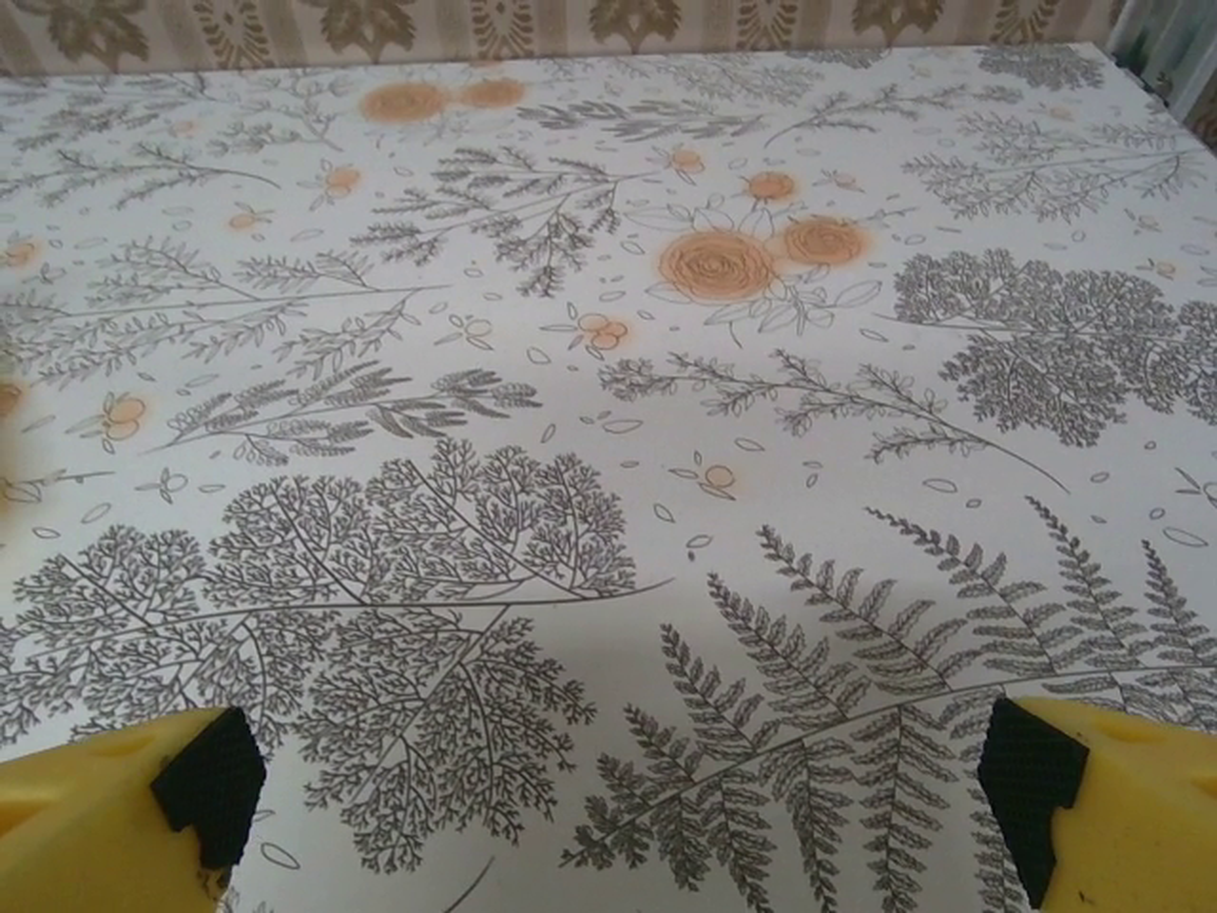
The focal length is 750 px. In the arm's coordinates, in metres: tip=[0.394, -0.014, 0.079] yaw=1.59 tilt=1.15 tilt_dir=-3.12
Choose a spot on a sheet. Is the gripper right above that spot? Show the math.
Sheet: at (615, 451)
Where the gripper would land: (628, 863)
Error right in the image ≈ 0.000 m
Error up in the image ≈ 0.103 m
Image right, in the arm's axes = (cos(yaw), sin(yaw)) = (cos(1.59), sin(1.59)) = (-0.019, 1.000)
Image up, in the arm's axes = (-sin(yaw), cos(yaw)) = (-1.000, -0.019)
Move = error right * image right + error up * image up = 0.000 * (-0.019, 1.000) + 0.103 * (-1.000, -0.019) = (-0.103, -0.002) m
Target = tip + move = (0.394, -0.014) + (-0.103, -0.002) = (0.291, -0.016) m
Length of the move = sqrt((-0.103)^2 + (-0.002)^2) = 0.103 m
Lined up (within 0.02 m)? 0.103 >= 0.02, so no
